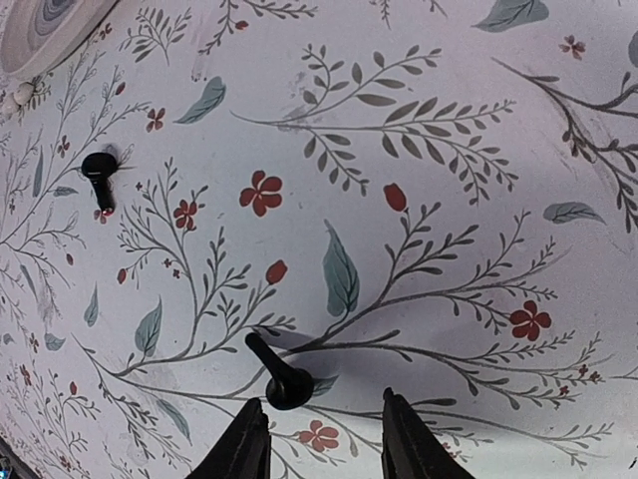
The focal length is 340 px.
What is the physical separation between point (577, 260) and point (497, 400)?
0.181 feet

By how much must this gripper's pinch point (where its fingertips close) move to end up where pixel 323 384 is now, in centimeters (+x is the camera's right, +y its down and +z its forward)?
(0.0, 0.1, 2.3)

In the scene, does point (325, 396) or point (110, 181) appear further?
point (110, 181)

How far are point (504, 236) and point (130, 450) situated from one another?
8.45 inches

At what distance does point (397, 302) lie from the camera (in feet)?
0.357

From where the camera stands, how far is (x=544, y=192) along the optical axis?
0.310 feet

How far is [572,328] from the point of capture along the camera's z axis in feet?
0.299

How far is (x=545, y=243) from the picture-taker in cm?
9.5

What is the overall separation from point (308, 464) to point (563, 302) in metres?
0.114

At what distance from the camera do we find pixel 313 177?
117mm

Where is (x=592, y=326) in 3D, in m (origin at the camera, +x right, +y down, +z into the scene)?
(0.094, 0.031, 0.089)

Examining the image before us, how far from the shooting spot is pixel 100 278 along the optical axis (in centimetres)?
14.9

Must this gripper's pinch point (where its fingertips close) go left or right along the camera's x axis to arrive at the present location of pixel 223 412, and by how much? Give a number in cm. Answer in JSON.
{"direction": "left", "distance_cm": 4.3}

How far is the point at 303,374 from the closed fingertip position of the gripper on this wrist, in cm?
1.9

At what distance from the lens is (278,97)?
120 millimetres

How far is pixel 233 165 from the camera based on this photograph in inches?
4.94

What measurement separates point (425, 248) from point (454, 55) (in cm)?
6.9

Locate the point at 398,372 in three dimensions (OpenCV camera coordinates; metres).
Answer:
(0.027, 0.046, 0.109)

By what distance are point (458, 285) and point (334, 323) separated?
1.72 inches

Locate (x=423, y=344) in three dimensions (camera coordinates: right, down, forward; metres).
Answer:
(0.034, 0.036, 0.106)

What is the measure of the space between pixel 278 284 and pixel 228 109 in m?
0.072

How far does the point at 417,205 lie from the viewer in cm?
10.7

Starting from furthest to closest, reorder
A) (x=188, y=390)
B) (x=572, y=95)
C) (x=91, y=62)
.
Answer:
(x=91, y=62) > (x=188, y=390) > (x=572, y=95)

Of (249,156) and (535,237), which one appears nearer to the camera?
(535,237)

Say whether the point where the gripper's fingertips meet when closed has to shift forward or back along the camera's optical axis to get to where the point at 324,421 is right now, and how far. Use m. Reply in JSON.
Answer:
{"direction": "forward", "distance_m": 0.022}

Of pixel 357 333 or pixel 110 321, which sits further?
pixel 110 321

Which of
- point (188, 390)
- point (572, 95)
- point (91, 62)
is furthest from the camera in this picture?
point (91, 62)
